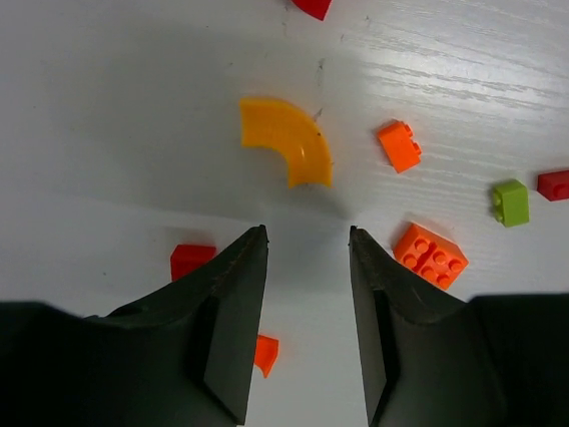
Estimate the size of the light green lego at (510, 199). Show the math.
True size ≈ 1.8 cm
Edge pixels: (508, 182), (513, 226)
Size in pixels = √((513 - 508)² + (226 - 182)²) = 44 px
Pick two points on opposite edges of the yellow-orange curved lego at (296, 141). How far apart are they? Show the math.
True size ≈ 3.1 cm
Edge pixels: (242, 143), (326, 140)
Size in pixels = √((326 - 242)² + (143 - 140)²) = 84 px
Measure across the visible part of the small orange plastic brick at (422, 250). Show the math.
True size ≈ 2.7 cm
Edge pixels: (402, 237), (459, 274)
Size in pixels = √((459 - 402)² + (274 - 237)²) = 68 px
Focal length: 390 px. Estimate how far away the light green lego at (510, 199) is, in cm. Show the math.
Depth = focal length · true size / size in pixels = 390 · 1.8 / 44 = 16.0 cm
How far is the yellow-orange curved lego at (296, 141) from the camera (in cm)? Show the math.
Depth = focal length · true size / size in pixels = 390 · 3.1 / 84 = 14.4 cm
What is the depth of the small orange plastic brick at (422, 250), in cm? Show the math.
Depth = focal length · true size / size in pixels = 390 · 2.7 / 68 = 15.5 cm
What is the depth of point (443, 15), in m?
0.131
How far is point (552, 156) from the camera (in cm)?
15.2
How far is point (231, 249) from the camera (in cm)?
11.7
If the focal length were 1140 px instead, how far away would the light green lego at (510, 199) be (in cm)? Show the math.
Depth = focal length · true size / size in pixels = 1140 · 1.8 / 44 = 46.6 cm
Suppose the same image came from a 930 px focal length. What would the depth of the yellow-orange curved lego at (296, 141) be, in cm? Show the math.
Depth = focal length · true size / size in pixels = 930 · 3.1 / 84 = 34.3 cm
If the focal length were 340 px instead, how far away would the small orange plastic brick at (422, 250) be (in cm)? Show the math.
Depth = focal length · true size / size in pixels = 340 · 2.7 / 68 = 13.5 cm
